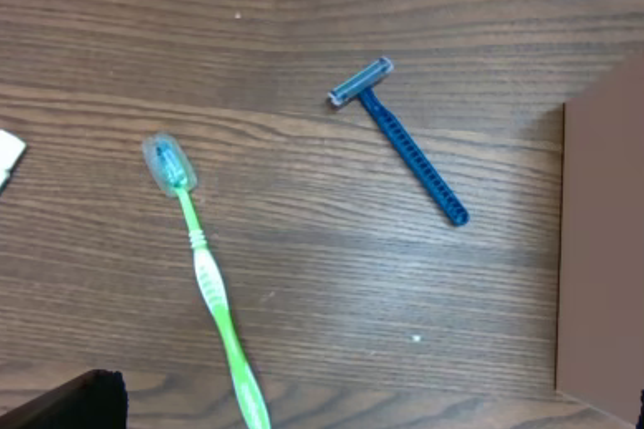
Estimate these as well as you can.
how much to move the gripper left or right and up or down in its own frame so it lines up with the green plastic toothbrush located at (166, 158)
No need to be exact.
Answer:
It's 12 centimetres left and 3 centimetres down.
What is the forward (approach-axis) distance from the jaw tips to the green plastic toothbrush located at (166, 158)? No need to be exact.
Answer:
About 21 centimetres, forward only.
